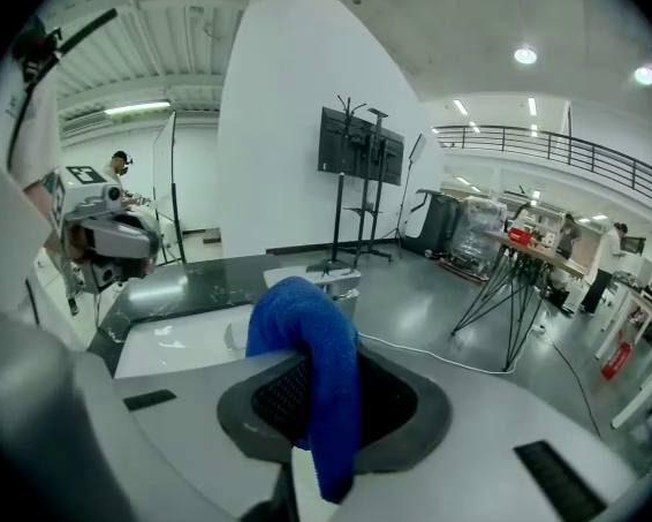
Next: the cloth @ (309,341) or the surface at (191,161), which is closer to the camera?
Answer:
the cloth @ (309,341)
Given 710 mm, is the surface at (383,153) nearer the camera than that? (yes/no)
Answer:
no
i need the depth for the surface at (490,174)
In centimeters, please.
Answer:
352.2 cm
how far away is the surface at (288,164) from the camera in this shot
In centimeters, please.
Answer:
163.4 cm
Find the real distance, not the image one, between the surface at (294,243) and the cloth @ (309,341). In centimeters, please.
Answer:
200.9 cm
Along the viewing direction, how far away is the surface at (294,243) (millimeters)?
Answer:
2053 mm
